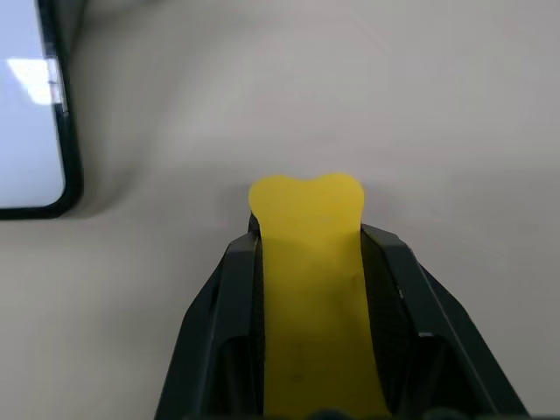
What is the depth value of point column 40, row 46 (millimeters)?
Maybe 88 mm.
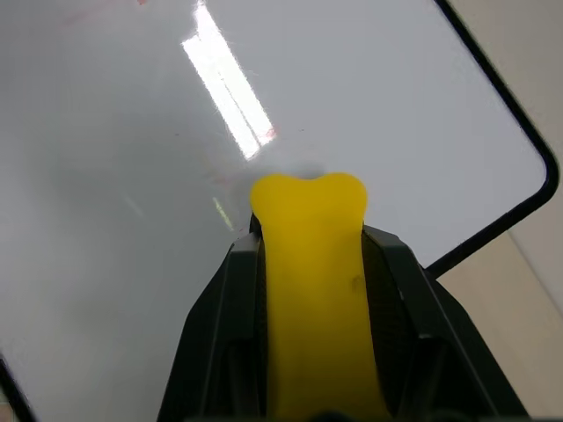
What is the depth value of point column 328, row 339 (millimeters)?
Maybe 80 mm.
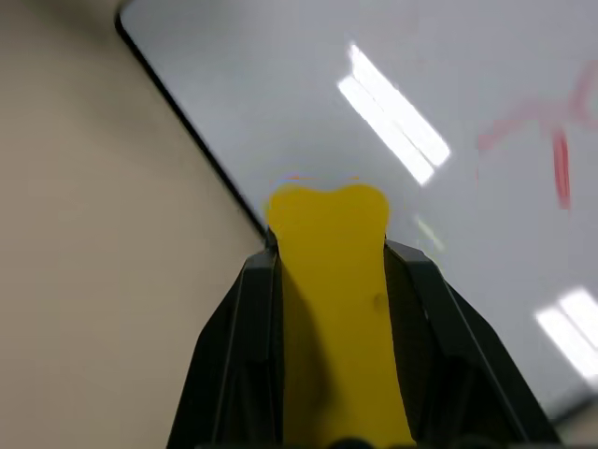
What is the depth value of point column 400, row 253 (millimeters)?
Maybe 86 mm.
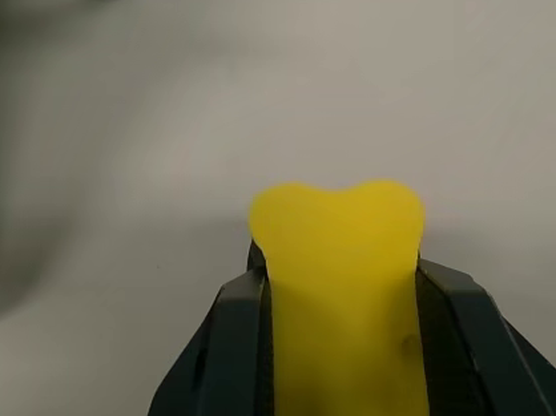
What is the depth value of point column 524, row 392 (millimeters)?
Maybe 62 mm.
